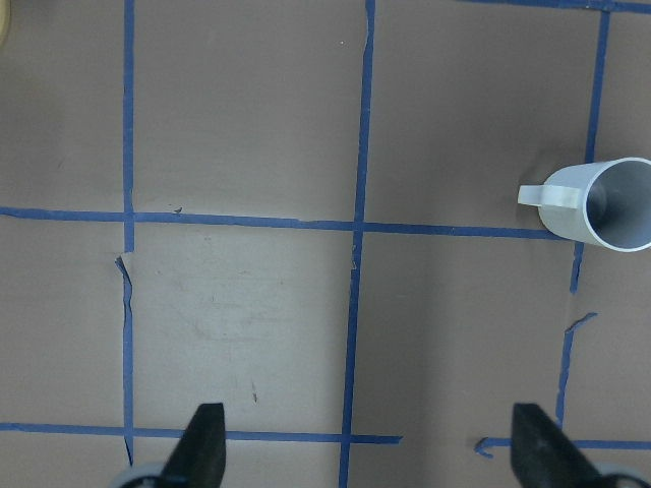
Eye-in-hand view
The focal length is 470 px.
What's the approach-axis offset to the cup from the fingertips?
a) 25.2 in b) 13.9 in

b) 13.9 in

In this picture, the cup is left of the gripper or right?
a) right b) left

a) right

